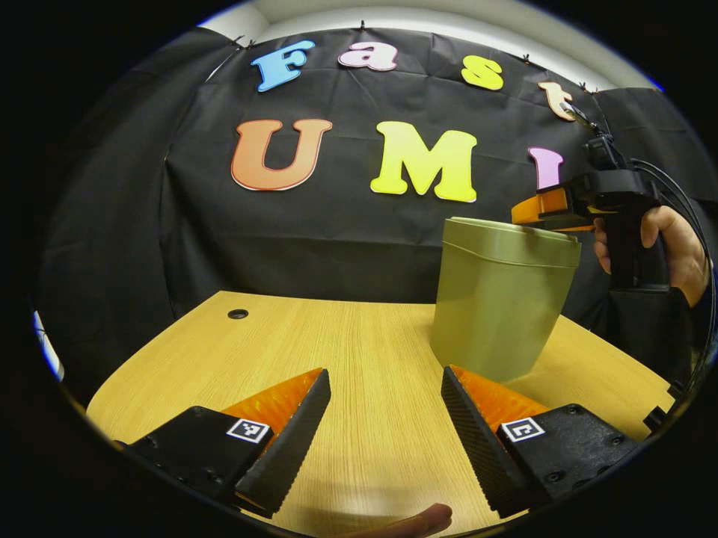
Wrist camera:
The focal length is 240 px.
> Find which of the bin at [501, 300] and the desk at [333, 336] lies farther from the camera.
desk
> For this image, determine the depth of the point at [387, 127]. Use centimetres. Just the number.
61.8
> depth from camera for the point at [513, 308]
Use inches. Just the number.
10.3
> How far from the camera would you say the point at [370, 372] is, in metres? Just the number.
0.350
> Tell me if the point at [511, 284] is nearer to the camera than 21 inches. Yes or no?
yes
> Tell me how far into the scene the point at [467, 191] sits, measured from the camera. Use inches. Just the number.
26.6
